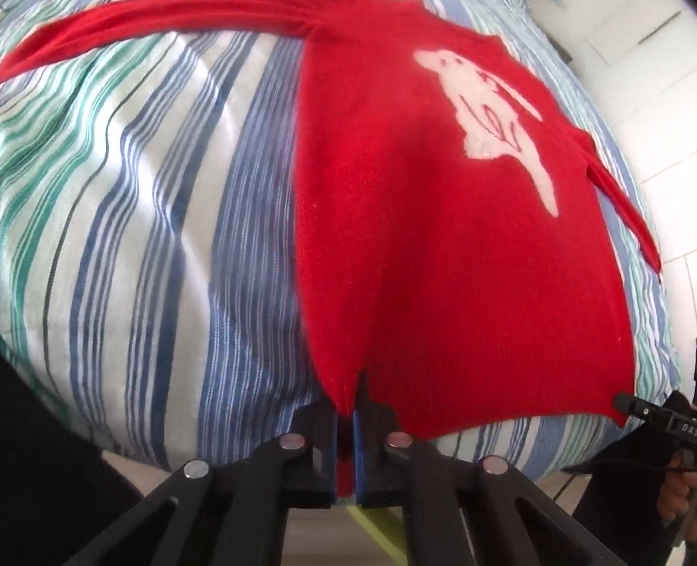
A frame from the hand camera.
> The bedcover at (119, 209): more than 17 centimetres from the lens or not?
no
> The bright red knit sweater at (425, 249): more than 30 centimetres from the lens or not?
no
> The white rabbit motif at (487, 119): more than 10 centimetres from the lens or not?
yes
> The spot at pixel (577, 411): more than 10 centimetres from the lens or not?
yes
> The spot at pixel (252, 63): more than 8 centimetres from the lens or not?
yes
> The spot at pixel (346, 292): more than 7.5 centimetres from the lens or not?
yes
